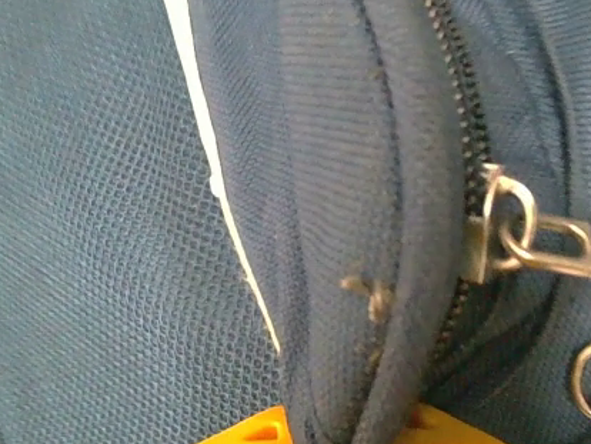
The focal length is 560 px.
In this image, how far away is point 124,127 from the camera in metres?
0.123

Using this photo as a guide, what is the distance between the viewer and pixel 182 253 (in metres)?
0.117

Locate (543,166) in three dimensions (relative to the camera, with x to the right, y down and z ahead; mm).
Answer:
(43, -10, 94)

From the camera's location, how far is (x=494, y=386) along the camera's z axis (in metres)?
0.099

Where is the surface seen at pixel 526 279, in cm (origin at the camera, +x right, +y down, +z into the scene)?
(3.9, 1.0, 9.2)

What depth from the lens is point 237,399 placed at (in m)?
0.107

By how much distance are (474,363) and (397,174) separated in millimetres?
45

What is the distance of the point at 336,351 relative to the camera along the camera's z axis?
0.075 metres

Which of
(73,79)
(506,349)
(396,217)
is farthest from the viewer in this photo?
(73,79)

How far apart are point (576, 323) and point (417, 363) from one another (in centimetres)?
4.1

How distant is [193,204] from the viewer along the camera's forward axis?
118mm

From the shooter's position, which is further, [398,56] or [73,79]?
[73,79]

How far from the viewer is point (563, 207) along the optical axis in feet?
0.308

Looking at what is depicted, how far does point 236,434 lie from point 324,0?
0.062 metres

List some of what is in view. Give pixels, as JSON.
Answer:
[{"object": "zipper", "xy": [458, 64]}]

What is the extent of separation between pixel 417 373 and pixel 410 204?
2.2 centimetres

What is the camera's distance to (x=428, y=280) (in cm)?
7.1

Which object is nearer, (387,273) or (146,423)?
(387,273)
